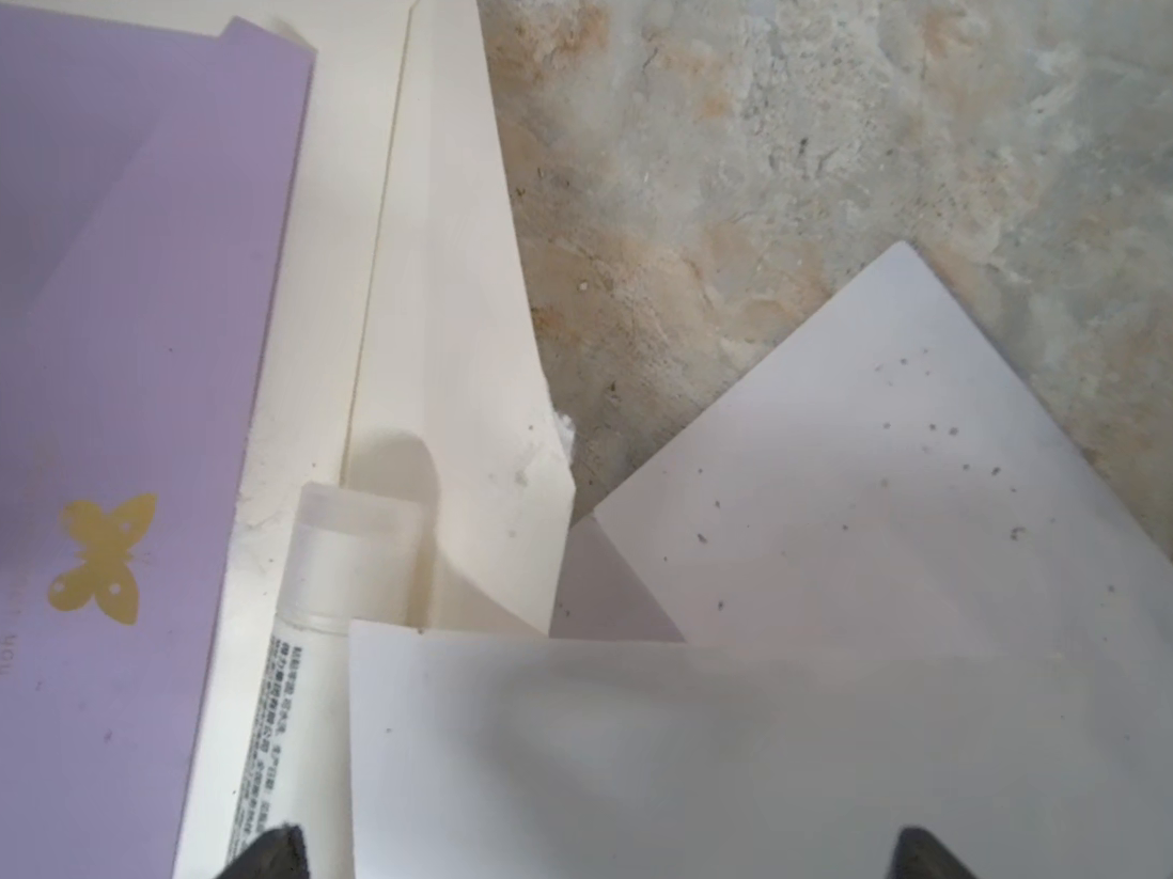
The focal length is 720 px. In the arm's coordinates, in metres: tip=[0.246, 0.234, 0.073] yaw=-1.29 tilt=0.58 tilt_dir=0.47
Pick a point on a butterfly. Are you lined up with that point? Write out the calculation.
Butterfly: pixel (107, 534)
Spot straight below the gripper: (605, 742)
Error right in the picture ~ -0.102 m
Error up in the picture ~ 0.043 m
Picture right, in the arm's axes = (cos(yaw), sin(yaw)) = (cos(-1.29), sin(-1.29)) = (0.277, -0.961)
Picture up, in the arm's axes = (-sin(yaw), cos(yaw)) = (0.961, 0.277)
Move = error right * picture right + error up * picture up = -0.102 * (0.277, -0.961) + 0.043 * (0.961, 0.277) = (0.013, 0.110) m
New position = tip + move = (0.246, 0.234) + (0.013, 0.110) = (0.259, 0.344) m
Length of the move = sqrt(0.013**2 + 0.110**2) = 0.111 m
Lined up (within 0.02 m)? 0.111 >= 0.02, so no
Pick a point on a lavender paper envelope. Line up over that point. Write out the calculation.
Lavender paper envelope: pixel (0, 107)
Spot straight below the gripper: (605, 742)
Error right in the picture ~ -0.145 m
Error up in the picture ~ 0.140 m
Picture right, in the arm's axes = (cos(yaw), sin(yaw)) = (cos(-1.29), sin(-1.29)) = (0.277, -0.961)
Picture up, in the arm's axes = (-sin(yaw), cos(yaw)) = (0.961, 0.277)
Move = error right * picture right + error up * picture up = -0.145 * (0.277, -0.961) + 0.140 * (0.961, 0.277) = (0.094, 0.178) m
New position = tip + move = (0.246, 0.234) + (0.094, 0.178) = (0.340, 0.412) m
Length of the move = sqrt(0.094**2 + 0.178**2) = 0.201 m
Lined up before the move (within 0.02 m)? 0.201 >= 0.02, so no
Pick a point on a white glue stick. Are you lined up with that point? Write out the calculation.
White glue stick: pixel (356, 538)
Spot straight below the gripper: (605, 742)
Error right in the picture ~ -0.048 m
Error up in the picture ~ 0.041 m
Picture right, in the arm's axes = (cos(yaw), sin(yaw)) = (cos(-1.29), sin(-1.29)) = (0.277, -0.961)
Picture up, in the arm's axes = (-sin(yaw), cos(yaw)) = (0.961, 0.277)
Move = error right * picture right + error up * picture up = -0.048 * (0.277, -0.961) + 0.041 * (0.961, 0.277) = (0.026, 0.057) m
New position = tip + move = (0.246, 0.234) + (0.026, 0.057) = (0.272, 0.291) m
Length of the move = sqrt(0.026**2 + 0.057**2) = 0.063 m
Lined up (within 0.02 m)? 0.063 >= 0.02, so no
